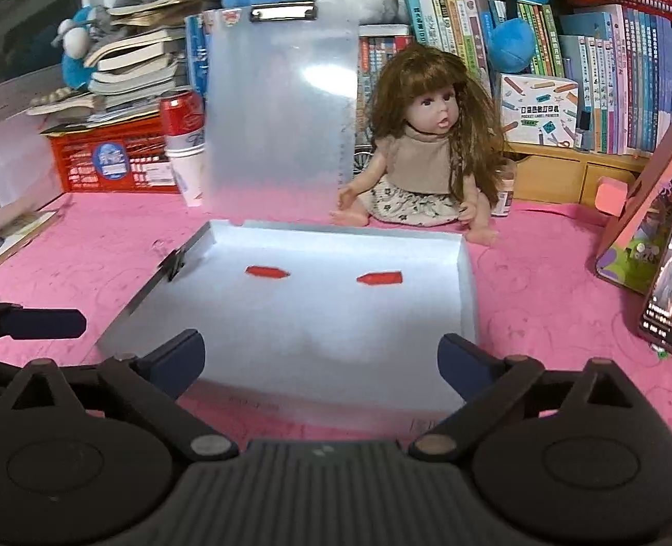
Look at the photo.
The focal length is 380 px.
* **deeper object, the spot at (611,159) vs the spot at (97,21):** The spot at (97,21).
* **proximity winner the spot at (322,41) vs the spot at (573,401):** The spot at (573,401).
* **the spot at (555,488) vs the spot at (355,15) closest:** The spot at (555,488).
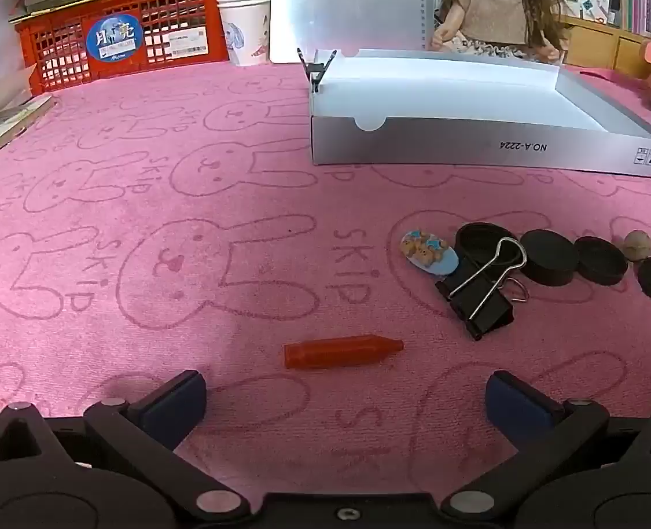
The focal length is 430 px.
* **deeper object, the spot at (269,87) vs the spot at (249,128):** The spot at (269,87).
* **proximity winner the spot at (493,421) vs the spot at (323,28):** The spot at (493,421).
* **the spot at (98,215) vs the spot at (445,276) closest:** The spot at (445,276).
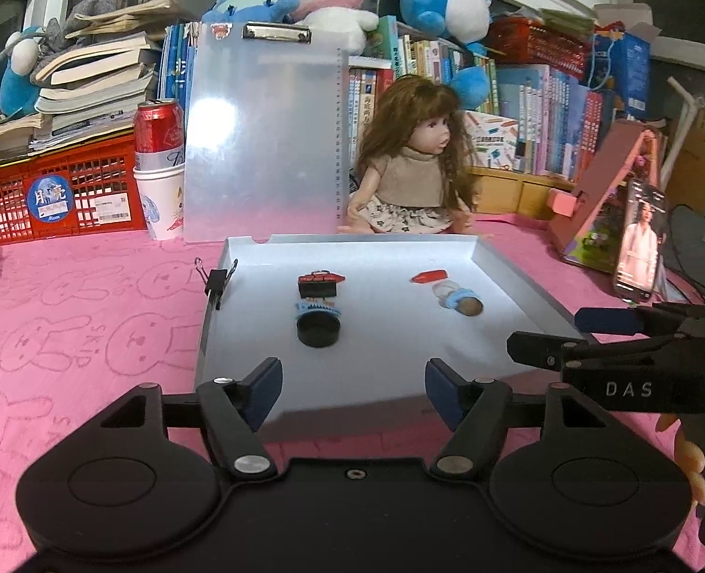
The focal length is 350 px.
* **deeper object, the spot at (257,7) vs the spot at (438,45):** The spot at (438,45).
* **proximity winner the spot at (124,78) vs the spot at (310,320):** The spot at (310,320).
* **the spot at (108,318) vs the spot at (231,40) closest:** The spot at (108,318).
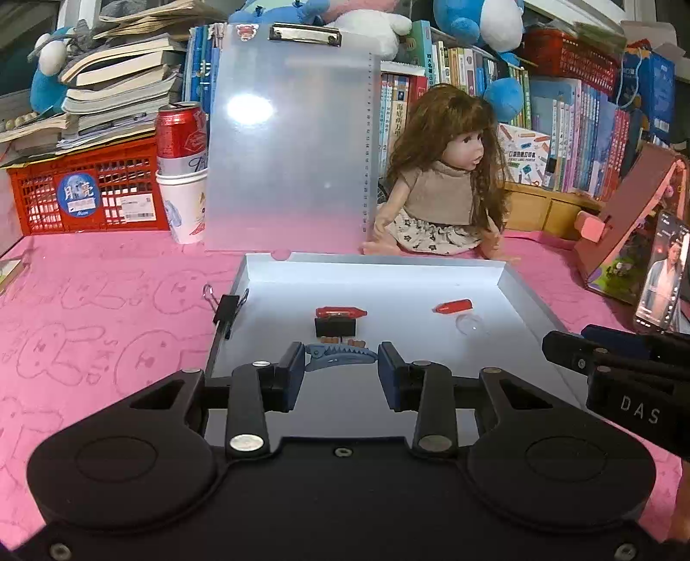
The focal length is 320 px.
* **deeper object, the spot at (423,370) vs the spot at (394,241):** The spot at (394,241).
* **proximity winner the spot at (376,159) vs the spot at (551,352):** The spot at (551,352).
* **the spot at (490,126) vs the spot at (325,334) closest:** The spot at (325,334).
